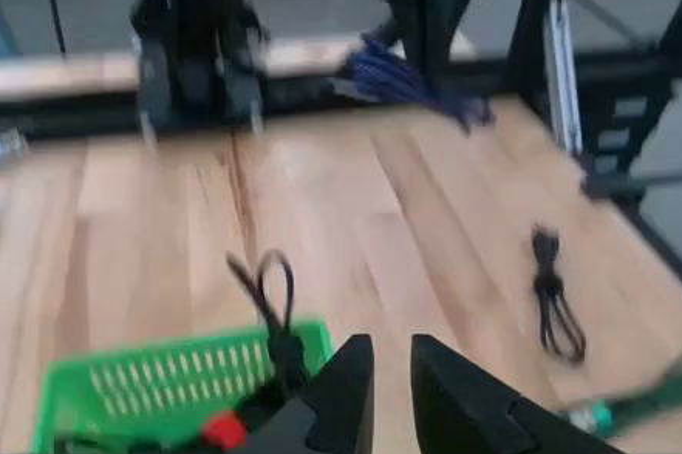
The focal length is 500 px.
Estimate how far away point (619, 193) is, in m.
0.464
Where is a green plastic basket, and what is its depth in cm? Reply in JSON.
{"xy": [144, 393], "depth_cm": 29.3}
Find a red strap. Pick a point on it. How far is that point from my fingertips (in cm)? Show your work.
Where the fingertips would meet: pixel (395, 360), depth ~ 11.0 cm
Red strap: pixel (226, 433), depth ~ 25.9 cm
Forward = object depth - fingertip depth = 25.9 - 11.0 = 14.9 cm
Right of the fingertips ~ -7.4 cm
Down from the fingertips ~ 6.4 cm
Total distance = sqrt(forward**2 + right**2 + down**2) = sqrt(14.9**2 + (-7.4)**2 + 6.4**2) = 17.8 cm
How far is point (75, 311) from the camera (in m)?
0.359
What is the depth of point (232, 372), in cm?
29.9
